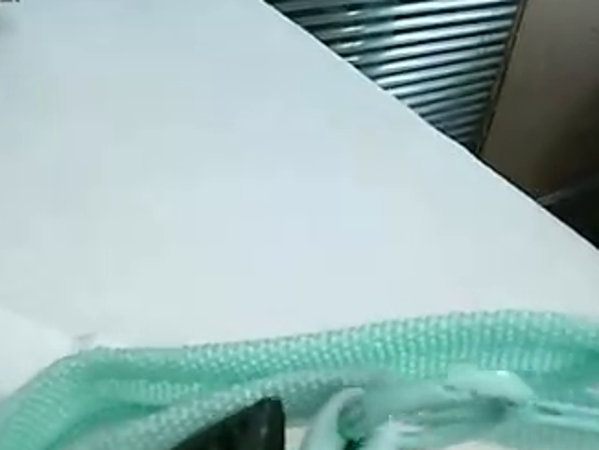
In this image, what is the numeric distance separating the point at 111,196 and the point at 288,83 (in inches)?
7.61

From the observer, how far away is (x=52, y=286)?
0.392 metres

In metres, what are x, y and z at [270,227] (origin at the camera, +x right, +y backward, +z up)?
(-0.017, -0.479, -0.002)

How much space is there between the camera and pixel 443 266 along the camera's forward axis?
500 millimetres

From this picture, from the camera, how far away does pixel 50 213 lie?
1.408 ft

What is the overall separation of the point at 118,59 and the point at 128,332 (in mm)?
234

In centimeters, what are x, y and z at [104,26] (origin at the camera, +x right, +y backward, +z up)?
(-13.3, -58.2, 13.5)

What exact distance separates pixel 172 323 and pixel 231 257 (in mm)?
63

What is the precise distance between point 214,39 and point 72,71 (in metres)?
0.124

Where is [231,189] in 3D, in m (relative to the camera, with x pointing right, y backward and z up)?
(-0.040, -0.493, 0.021)

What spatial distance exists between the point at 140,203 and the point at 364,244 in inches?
5.18

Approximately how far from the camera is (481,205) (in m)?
0.556

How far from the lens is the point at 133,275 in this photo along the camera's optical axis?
41.6 cm

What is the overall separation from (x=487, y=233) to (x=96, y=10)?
308 mm

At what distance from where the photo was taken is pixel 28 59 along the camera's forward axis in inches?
20.55

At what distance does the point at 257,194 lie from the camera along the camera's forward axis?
49.6cm

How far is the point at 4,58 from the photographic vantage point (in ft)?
1.689

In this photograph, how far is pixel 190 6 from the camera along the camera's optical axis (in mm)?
641
